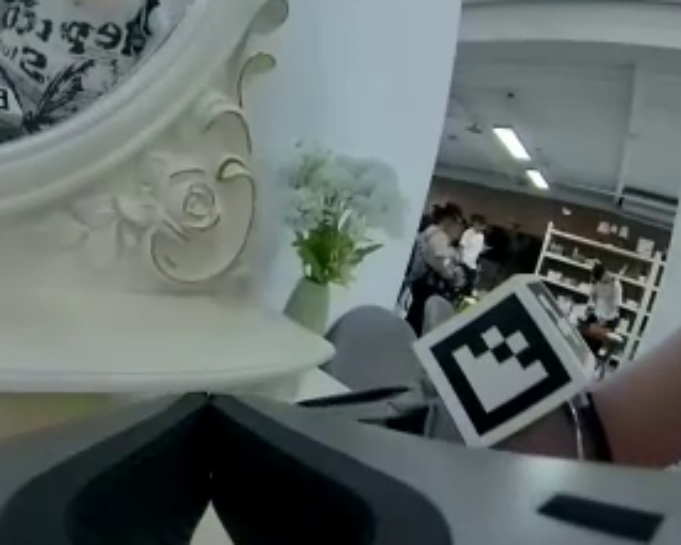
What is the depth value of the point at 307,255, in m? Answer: 0.434 m
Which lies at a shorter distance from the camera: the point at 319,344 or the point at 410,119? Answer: the point at 319,344
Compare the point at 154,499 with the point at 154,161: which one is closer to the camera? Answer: the point at 154,499
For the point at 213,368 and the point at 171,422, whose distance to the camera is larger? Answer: the point at 213,368
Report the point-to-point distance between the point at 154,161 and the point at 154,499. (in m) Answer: 0.270 m
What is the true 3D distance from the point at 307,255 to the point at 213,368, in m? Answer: 0.204 m
